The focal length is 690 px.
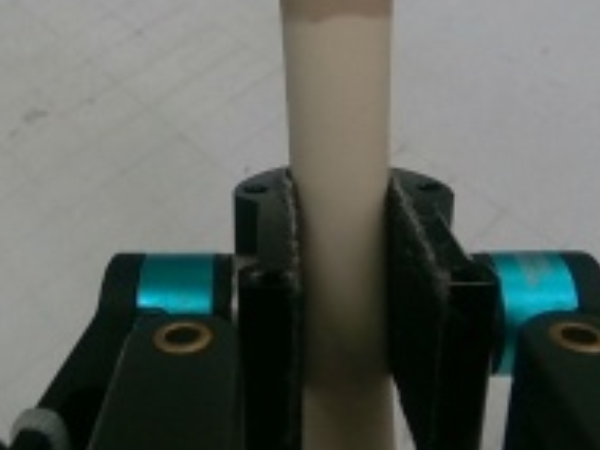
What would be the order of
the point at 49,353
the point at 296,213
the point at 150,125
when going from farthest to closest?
the point at 150,125, the point at 49,353, the point at 296,213

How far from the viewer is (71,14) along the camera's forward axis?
0.28 m

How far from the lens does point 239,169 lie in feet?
0.73

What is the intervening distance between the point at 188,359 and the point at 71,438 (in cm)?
1.6

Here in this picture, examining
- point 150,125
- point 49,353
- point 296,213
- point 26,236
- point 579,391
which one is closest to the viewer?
point 579,391

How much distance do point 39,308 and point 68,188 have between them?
0.04 meters

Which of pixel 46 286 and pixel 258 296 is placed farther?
pixel 46 286

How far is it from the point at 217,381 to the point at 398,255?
38 millimetres

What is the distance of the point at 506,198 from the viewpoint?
0.696 feet

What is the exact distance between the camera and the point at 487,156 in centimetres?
22.3

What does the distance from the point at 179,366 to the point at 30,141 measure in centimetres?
19.6

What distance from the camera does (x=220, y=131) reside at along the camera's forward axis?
23.4 centimetres

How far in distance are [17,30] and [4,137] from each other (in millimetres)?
64

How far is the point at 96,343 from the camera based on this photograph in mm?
76

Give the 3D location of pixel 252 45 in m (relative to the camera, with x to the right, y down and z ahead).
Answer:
(-0.019, -0.069, 0.262)

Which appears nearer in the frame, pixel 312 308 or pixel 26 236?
pixel 312 308

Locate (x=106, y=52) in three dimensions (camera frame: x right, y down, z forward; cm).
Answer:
(-7.6, -6.7, 26.3)

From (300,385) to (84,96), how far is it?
0.20 metres

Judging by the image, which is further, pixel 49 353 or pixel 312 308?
pixel 49 353

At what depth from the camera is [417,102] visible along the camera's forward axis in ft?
0.78

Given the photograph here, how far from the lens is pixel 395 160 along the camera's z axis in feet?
0.73

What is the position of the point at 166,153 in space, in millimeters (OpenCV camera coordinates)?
(-45, -24, 228)

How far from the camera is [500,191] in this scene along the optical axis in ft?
0.70
